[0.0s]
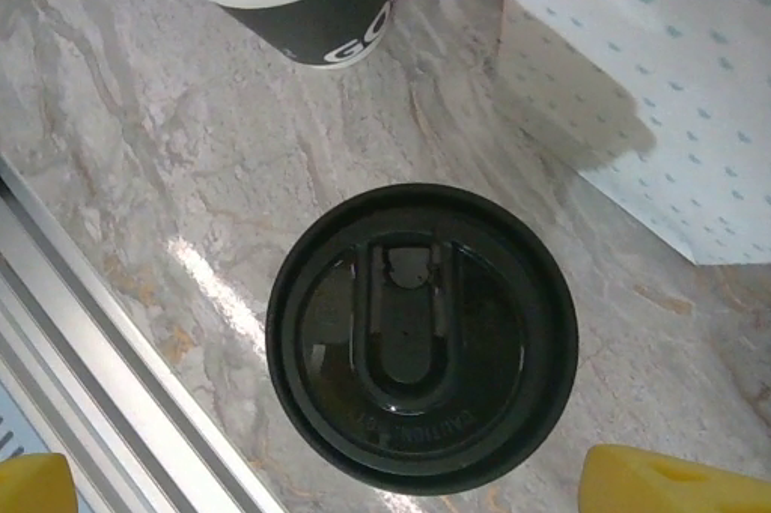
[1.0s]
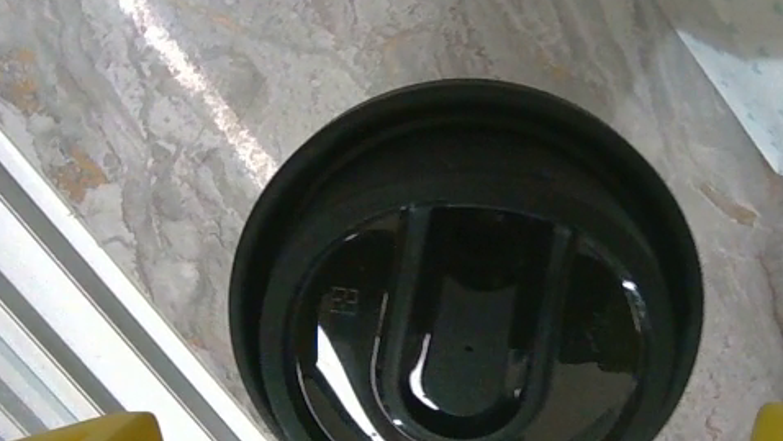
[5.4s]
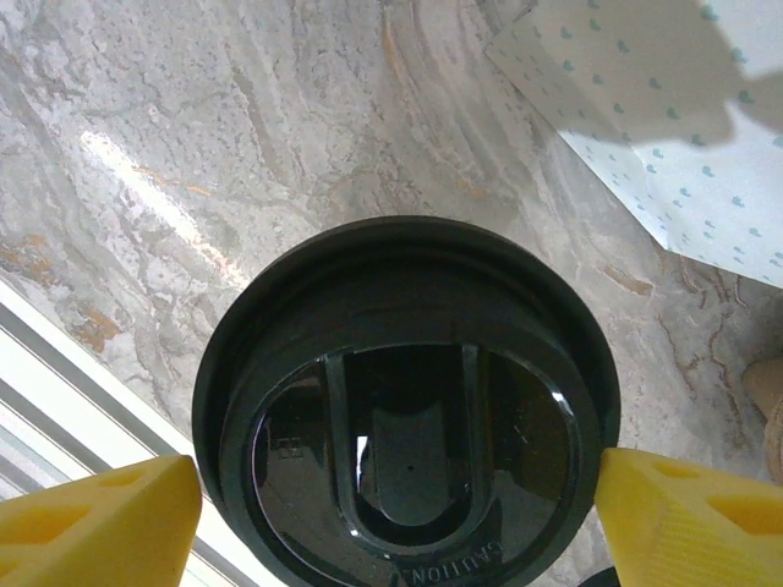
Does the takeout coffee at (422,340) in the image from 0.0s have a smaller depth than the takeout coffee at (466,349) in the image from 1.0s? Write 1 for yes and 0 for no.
0
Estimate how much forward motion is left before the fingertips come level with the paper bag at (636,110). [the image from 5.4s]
approx. 6.2 cm
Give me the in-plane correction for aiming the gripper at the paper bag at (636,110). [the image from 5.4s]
6.2 cm to the right, 6.3 cm up
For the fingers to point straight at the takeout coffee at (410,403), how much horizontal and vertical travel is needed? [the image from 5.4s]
0.2 cm to the right, 1.9 cm up
